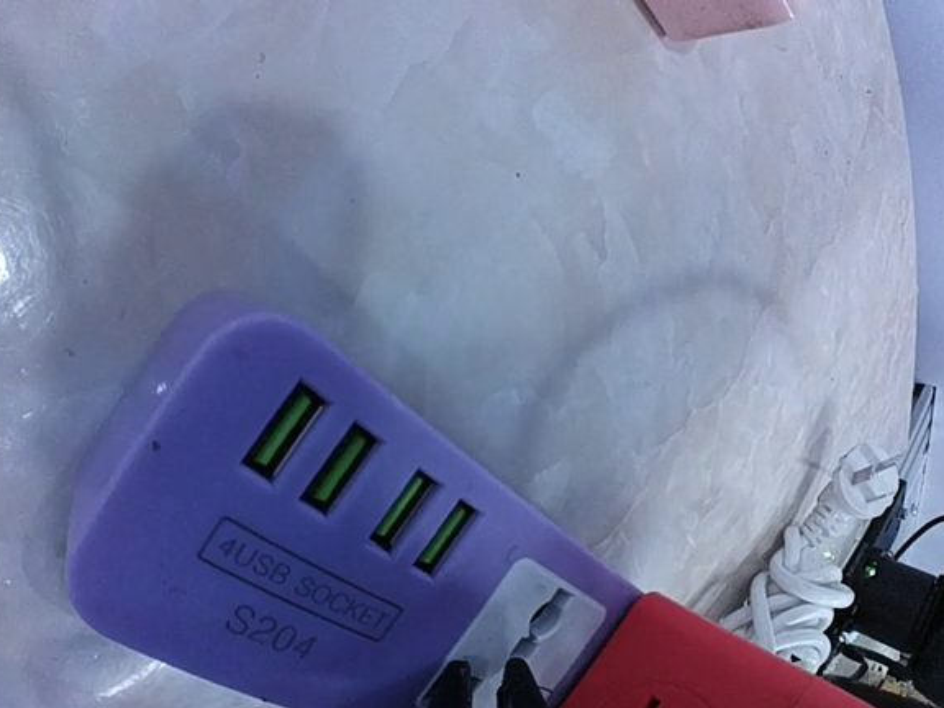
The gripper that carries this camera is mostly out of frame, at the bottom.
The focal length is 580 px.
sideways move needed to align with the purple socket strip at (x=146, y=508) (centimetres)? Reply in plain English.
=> I need to move sideways to line up with the purple socket strip at (x=146, y=508), and the move is 3.9 centimetres to the left.
